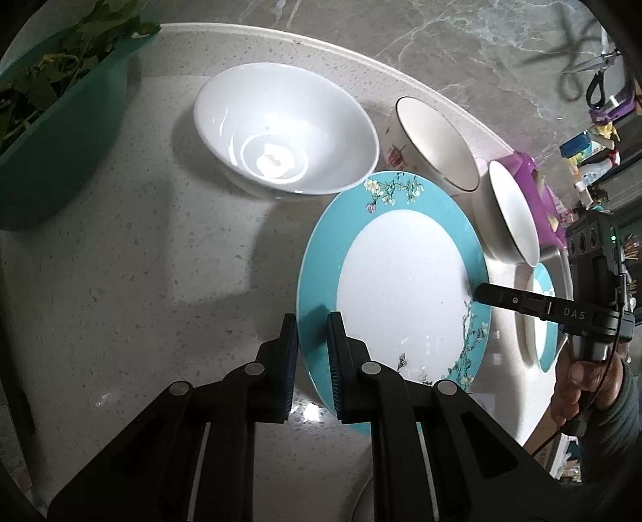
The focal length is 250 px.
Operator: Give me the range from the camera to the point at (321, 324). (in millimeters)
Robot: 145 millimeters
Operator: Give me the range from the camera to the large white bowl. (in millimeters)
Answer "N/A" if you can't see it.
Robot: 237 millimeters
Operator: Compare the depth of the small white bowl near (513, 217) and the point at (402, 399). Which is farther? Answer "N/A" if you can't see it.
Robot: the small white bowl near (513, 217)
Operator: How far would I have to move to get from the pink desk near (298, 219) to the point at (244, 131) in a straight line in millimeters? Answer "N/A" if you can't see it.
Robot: N/A
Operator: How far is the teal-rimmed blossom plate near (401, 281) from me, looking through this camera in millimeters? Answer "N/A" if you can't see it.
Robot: 210 millimeters
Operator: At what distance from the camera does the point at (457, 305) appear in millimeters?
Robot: 231 millimeters
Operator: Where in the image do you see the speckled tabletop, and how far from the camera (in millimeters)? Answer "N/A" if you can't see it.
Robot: (140, 281), 159 millimeters
